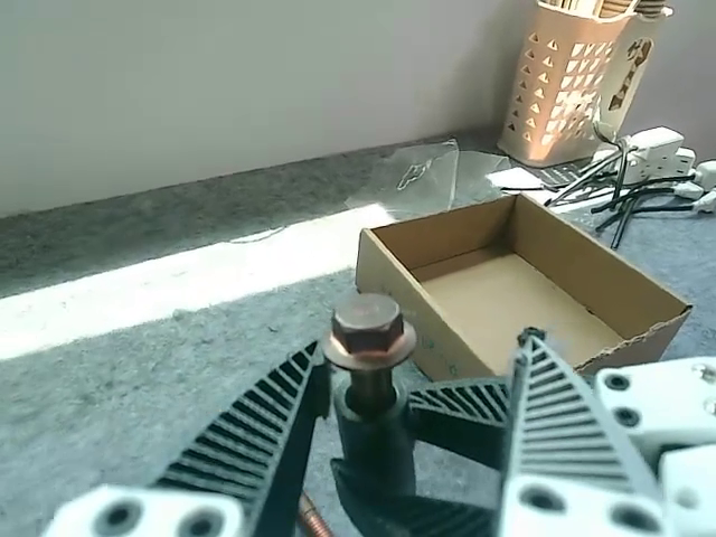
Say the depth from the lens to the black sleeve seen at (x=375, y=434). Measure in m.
Its depth is about 0.119 meters.
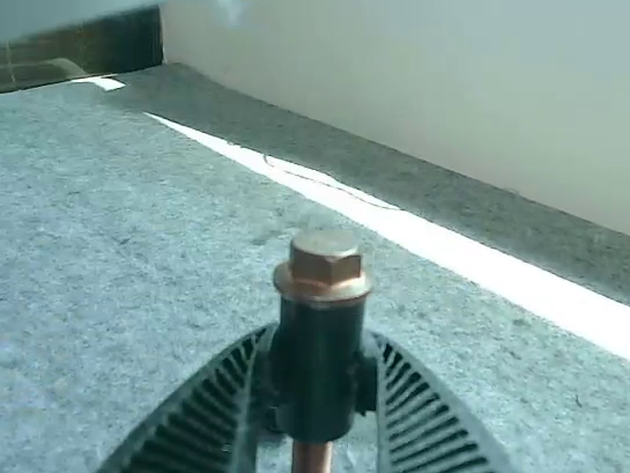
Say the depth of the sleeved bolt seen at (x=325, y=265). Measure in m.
Its depth is about 0.097 meters.
